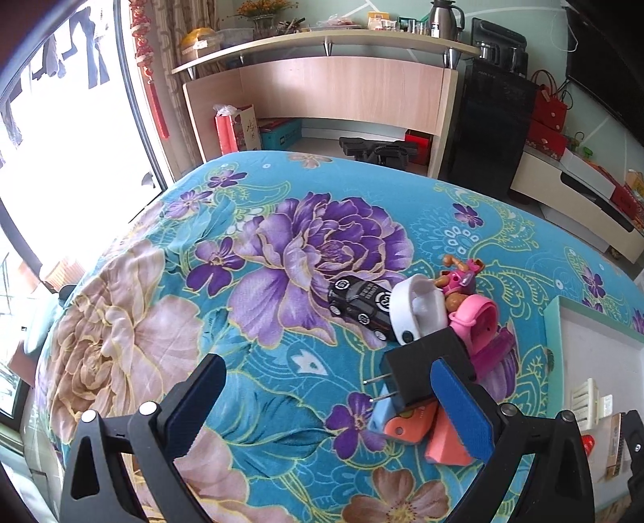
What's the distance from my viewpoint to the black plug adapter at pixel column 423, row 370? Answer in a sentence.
Relative to the camera, the black plug adapter at pixel column 423, row 370 sits at a depth of 5.2 in.
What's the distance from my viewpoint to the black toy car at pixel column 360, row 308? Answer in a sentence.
Relative to the camera, the black toy car at pixel column 360, row 308 sits at a depth of 7.5 in.
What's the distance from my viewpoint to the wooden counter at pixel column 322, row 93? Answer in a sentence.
Relative to the camera, the wooden counter at pixel column 322, row 93 sits at a depth of 42.5 in.
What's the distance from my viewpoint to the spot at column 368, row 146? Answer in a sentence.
Relative to the camera, the spot at column 368, row 146 sits at a depth of 40.9 in.
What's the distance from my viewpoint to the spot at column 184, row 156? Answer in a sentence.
Relative to the camera, the spot at column 184, row 156 sits at a depth of 45.0 in.
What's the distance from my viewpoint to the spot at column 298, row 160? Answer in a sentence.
Relative to the camera, the spot at column 298, row 160 sits at a depth of 14.9 in.
